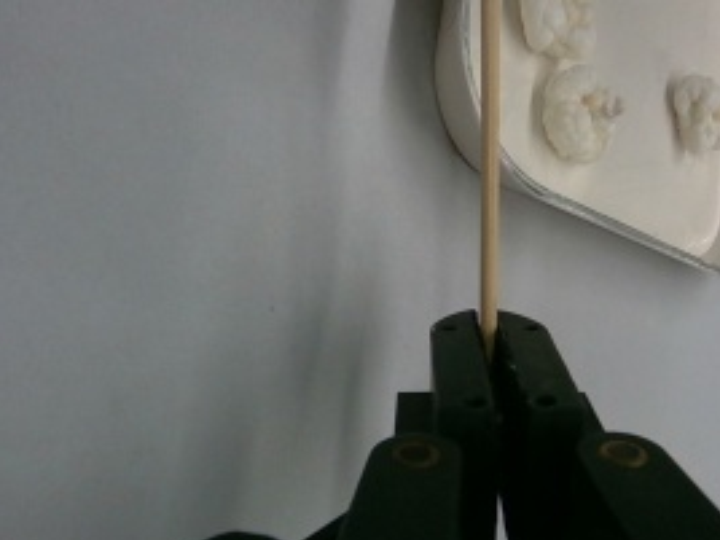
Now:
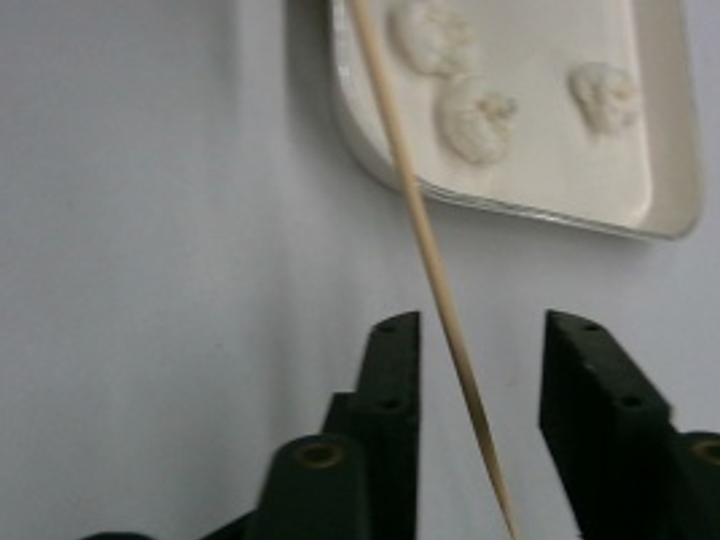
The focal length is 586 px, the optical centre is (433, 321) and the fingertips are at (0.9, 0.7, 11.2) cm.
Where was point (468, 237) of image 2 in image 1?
[540, 236]
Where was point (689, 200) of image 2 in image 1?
out of view
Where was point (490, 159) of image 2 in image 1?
[581, 159]
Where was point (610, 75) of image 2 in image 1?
[714, 92]
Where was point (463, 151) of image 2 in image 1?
[556, 145]
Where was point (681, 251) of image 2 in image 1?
out of view
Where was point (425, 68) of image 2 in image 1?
[537, 45]
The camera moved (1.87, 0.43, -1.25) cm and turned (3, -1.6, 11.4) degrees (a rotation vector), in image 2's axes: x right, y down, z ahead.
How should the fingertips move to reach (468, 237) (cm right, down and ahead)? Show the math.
Match in image 1: (540, 236)
Lens distortion: small
Without the rotation = (540, 236) rotated by (-3, 1.6, -11.4) degrees = (540, 246)
Shift in x = 540 − 468 = 72 px
Pixels from centre = 540 − 433 = 107 px
Depth = (focal length × move right − pixels from centre × move ahead) / shift = (586 × 1.87 − 107 × (-1.25)) / 72 = (1095.82 − (-133.75)) / 72 = 1229.57 / 72 = 17.1 cm
Right of the camera = (x − centre x) × depth / focal length = (468 − 433) × 17.1 / 586 = 1.0 cm
Down from the camera = (y − centre y) × depth / focal length = (237 − 321) × 17.1 / 586 = -2.5 cm
From the fingertips = (right, down, depth) − fingertips = (1.0, -2.5, 17.1) − (0.9, 0.7, 11.2) = (0.1, -3.2, 5.9) cm
Between the fingers? no
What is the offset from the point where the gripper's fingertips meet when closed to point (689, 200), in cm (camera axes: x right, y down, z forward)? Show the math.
Match in image 1: out of view, so can't triangulate
Depth ≈ 21.4 cm
Right of the camera = (x − centre x) × depth / focal length = (689 − 433) × 21.4 / 586 = 9.3 cm
Down from the camera = (y − centre y) × depth / focal length = (200 − 321) × 21.4 / 586 = -4.4 cm
From the fingertips = (right, down, depth) − fingertips = (9.3, -4.4, 21.4) − (0.9, 0.7, 11.2) = (8.4, -5.1, 10.2) cm
Between the fingers? no
